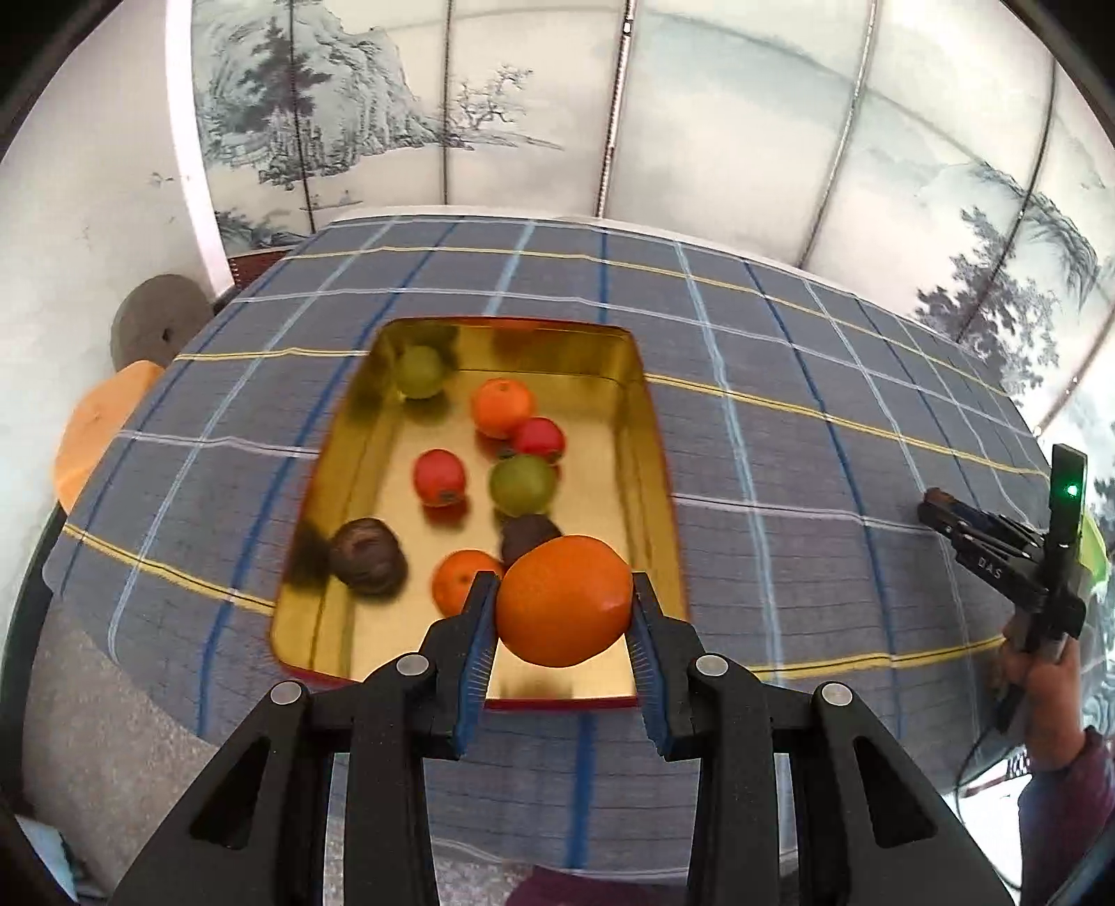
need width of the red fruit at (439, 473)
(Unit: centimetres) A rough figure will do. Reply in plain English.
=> The physical width of the red fruit at (439, 473) comes out to 3 cm.
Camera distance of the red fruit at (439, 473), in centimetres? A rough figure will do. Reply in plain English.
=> From the lens, the red fruit at (439, 473) is about 22 cm away.
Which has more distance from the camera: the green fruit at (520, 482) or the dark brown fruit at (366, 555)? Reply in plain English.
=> Checking the dark brown fruit at (366, 555) against the green fruit at (520, 482), the farther from the camera turns out to be the green fruit.
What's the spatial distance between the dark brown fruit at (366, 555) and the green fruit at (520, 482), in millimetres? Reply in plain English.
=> The green fruit at (520, 482) lies at a distance from the dark brown fruit at (366, 555) of about 87 mm.
